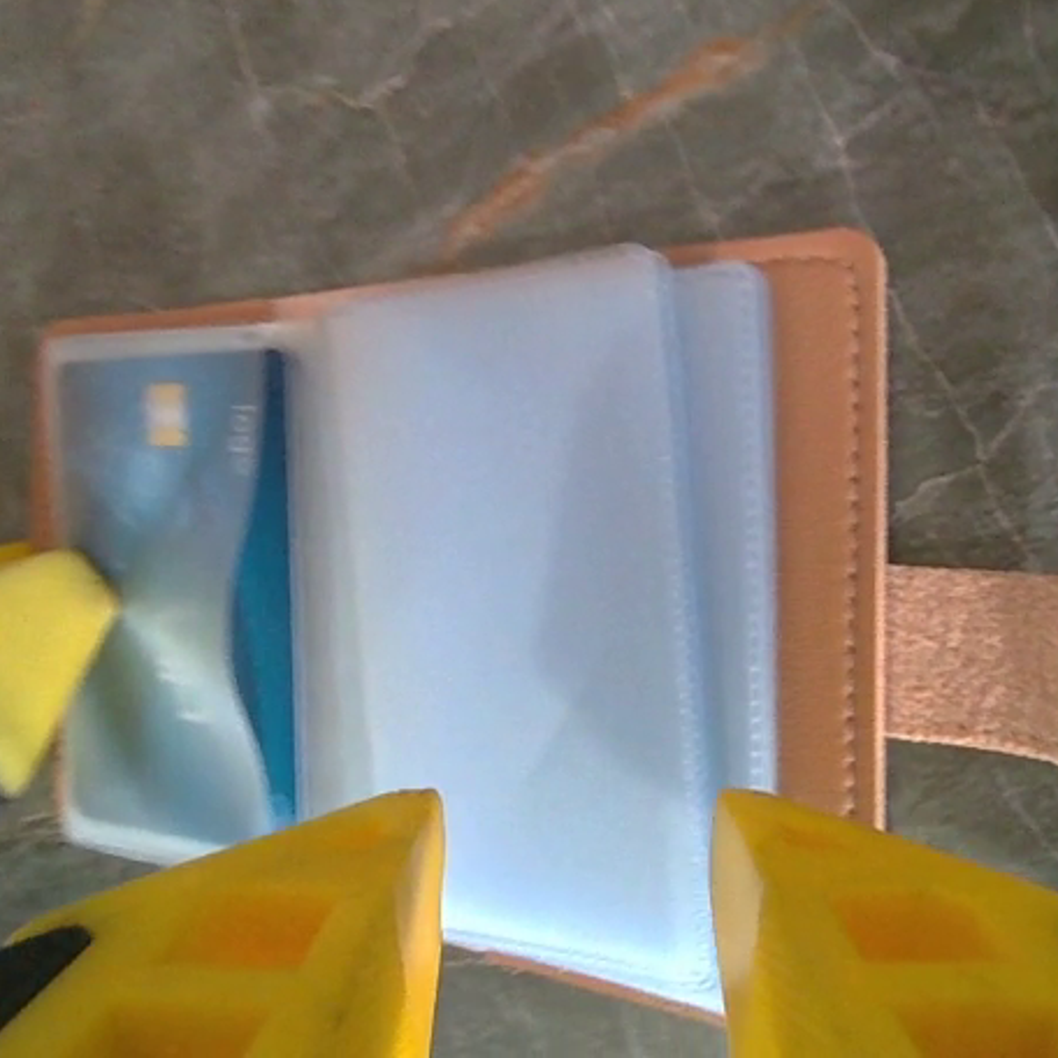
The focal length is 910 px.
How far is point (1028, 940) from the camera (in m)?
0.063
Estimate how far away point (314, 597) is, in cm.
14.4
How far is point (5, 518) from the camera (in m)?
0.197
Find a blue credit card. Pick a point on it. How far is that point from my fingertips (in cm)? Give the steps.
Where the fingertips would meet: pixel (581, 834), depth ≈ 9.3 cm
Blue credit card: pixel (175, 476), depth ≈ 15.5 cm
Ahead = object depth - fingertip depth = 15.5 - 9.3 = 6.2 cm
Right of the fingertips ≈ -7.0 cm
Down from the fingertips ≈ -3.8 cm
Total distance = √(ahead² + right² + down²) = √(6.2² + (-7.0)² + (-3.8)²) = 10.1 cm
